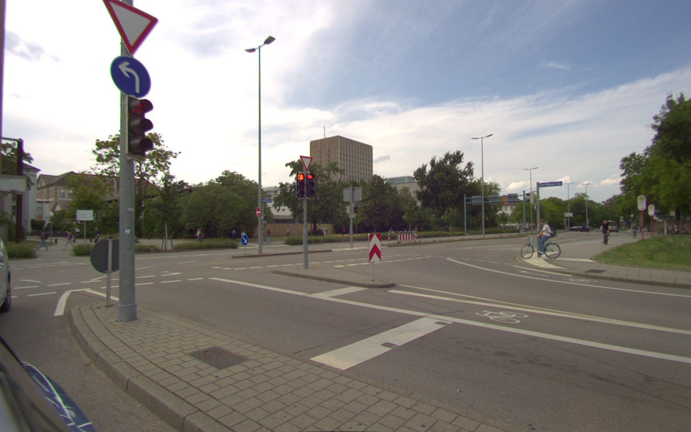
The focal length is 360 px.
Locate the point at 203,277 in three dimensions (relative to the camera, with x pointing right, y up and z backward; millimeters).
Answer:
(-4231, -1879, -11146)

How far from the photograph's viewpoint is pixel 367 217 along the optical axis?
67677 mm

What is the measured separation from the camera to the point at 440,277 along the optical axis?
11.7 metres

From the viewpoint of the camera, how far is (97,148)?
5119 cm

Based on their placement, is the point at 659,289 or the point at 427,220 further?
the point at 427,220

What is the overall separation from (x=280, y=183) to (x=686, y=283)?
150 ft

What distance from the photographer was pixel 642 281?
10.8m

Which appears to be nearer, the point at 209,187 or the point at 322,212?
the point at 209,187

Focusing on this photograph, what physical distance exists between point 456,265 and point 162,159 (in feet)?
188

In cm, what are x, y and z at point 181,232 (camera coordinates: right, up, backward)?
(-2087, -223, -4734)

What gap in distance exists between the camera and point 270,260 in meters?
18.1

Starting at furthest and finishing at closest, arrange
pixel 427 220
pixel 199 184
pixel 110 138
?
pixel 427 220 > pixel 110 138 > pixel 199 184

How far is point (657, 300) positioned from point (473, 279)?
165 inches

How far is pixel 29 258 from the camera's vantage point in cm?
2513

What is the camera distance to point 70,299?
7.60 m

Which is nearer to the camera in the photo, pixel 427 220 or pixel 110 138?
pixel 110 138

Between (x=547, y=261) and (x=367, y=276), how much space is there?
9.45m

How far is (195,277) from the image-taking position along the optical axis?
1138cm

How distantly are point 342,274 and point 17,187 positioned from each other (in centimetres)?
4318

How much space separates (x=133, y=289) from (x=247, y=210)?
1194 inches

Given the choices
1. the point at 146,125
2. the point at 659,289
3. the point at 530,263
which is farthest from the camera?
the point at 530,263

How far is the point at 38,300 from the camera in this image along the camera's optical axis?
7.60 m

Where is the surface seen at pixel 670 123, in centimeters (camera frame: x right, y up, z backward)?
(2032, 544, -2207)
